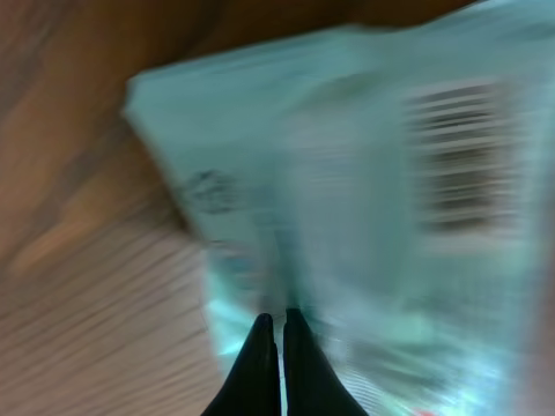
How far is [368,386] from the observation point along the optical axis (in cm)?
11.8

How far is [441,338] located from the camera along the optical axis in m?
0.110

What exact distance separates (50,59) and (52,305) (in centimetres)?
7.2

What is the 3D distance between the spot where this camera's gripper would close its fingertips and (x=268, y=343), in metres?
0.019

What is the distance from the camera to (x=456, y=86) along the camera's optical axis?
8.4 centimetres

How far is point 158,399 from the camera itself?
0.413 ft

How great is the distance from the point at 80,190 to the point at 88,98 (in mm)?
24

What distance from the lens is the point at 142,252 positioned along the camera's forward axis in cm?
10.4

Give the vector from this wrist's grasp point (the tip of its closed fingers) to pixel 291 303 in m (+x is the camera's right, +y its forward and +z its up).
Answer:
(0.006, 0.013, 0.007)

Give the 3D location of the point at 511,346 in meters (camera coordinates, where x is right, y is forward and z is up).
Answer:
(0.068, 0.110, -0.040)

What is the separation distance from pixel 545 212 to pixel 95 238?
0.118 meters

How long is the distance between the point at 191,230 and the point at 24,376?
8.6cm

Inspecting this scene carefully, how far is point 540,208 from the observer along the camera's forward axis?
3.68 inches

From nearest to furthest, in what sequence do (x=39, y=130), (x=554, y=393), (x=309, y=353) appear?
(x=309, y=353)
(x=39, y=130)
(x=554, y=393)

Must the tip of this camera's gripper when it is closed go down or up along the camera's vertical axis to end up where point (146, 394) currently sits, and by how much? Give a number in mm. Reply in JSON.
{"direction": "down", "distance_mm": 29}

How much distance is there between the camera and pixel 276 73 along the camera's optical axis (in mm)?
84

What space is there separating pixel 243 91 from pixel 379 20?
3.3cm

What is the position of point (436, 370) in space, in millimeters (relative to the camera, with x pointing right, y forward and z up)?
(48, 115, -49)

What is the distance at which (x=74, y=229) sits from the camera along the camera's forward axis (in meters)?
0.103

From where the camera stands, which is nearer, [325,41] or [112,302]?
[325,41]

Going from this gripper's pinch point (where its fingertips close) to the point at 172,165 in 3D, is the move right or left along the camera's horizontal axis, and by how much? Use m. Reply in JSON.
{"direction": "left", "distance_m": 0.024}

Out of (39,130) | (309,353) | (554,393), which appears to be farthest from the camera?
(554,393)

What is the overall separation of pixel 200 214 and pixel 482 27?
77 millimetres

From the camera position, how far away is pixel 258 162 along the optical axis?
0.093 meters

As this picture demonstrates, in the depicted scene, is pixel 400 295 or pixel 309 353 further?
pixel 400 295

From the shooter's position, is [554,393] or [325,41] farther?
[554,393]

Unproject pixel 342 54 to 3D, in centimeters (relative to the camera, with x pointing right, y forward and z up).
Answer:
(1.4, 8.2, 3.4)
